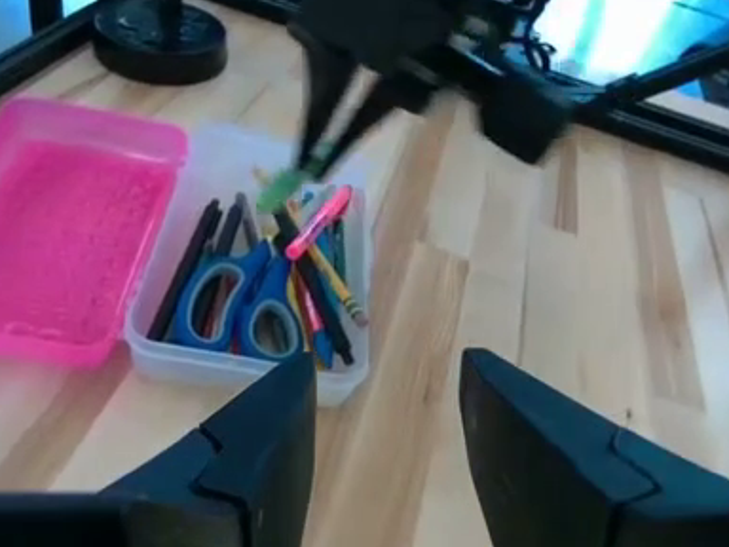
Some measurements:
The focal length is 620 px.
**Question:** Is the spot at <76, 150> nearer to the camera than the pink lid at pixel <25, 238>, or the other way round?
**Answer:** the pink lid at pixel <25, 238>

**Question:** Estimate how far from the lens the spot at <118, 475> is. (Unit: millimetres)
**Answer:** 297 mm

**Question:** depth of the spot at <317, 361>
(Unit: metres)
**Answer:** 0.360 m

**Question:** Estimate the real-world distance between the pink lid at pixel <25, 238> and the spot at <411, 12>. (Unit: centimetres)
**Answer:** 29.3 cm

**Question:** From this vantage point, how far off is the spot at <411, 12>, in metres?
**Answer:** 0.218 m

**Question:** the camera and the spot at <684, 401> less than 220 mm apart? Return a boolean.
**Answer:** false

